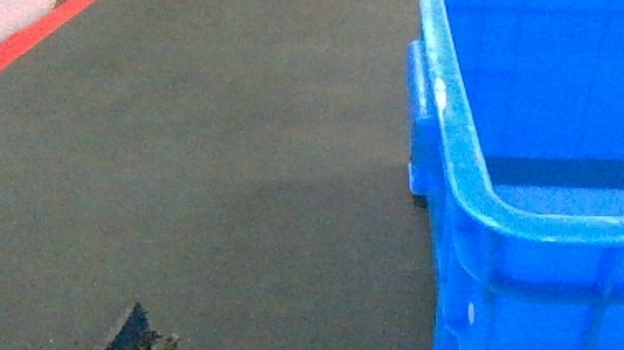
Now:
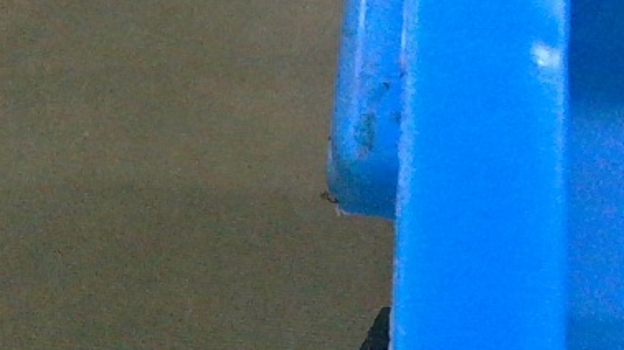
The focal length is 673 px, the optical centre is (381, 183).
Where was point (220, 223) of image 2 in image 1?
[289, 192]
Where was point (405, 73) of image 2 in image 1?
moved
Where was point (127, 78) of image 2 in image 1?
[206, 125]
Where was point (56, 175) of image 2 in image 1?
[157, 172]
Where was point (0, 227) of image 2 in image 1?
[115, 198]
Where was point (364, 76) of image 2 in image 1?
moved
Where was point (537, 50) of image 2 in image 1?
moved
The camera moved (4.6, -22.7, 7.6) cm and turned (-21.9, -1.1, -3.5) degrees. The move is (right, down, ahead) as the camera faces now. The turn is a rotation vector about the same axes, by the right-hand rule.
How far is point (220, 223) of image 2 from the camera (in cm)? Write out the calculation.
In image 1: (289, 192)
Lens distortion: small
With the camera's turn undone = (289, 192) rotated by (21.9, 1.1, 3.5) degrees = (304, -83)
Shift in y = -83 - 223 = -306 px
Pixels from centre = -83 - 183 = -266 px
Depth = (focal length * move down - pixels from centre * move ahead) / shift = (673 * (-22.7) - (-266) * 7.6) / (-306) = (-15277.1 - (-2021.6)) / (-306) = -13255.5 / (-306) = 43.3 cm
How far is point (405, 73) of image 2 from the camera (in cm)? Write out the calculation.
In image 1: it moved, so can't triangulate
Depth ~ 6.5 cm
